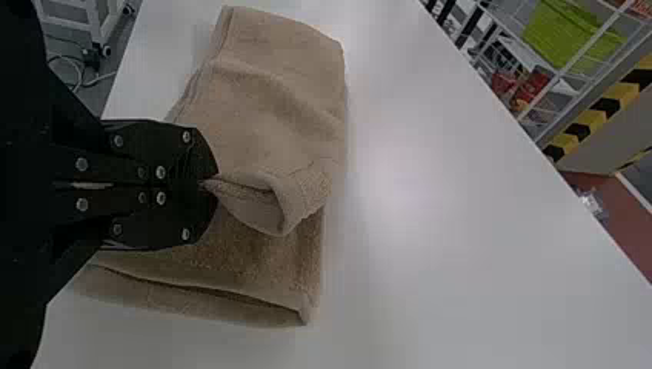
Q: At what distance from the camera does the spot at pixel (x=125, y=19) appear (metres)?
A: 1.497
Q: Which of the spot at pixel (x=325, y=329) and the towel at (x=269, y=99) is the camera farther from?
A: towel at (x=269, y=99)
